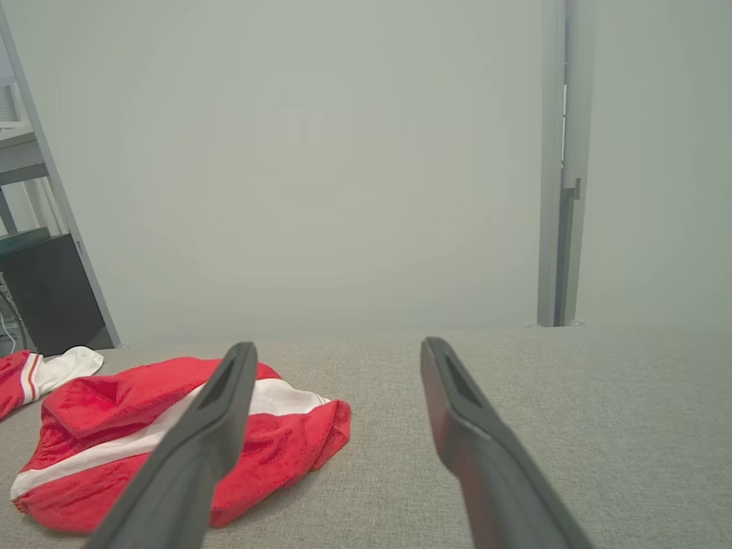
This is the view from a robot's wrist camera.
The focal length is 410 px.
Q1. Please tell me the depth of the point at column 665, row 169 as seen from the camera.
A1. Roughly 68.8 cm.

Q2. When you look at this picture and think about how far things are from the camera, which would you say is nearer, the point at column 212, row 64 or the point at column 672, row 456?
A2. The point at column 672, row 456 is closer to the camera.

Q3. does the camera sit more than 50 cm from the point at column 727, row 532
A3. no

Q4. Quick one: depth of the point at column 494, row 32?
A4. About 66.8 cm.

